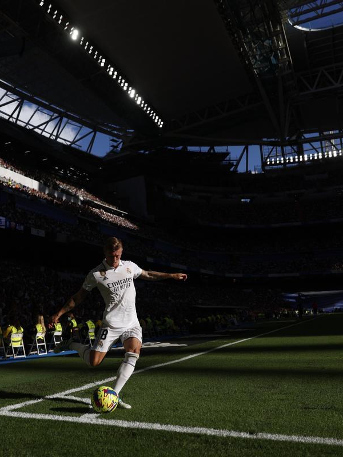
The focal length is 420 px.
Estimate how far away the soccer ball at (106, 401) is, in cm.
441.0
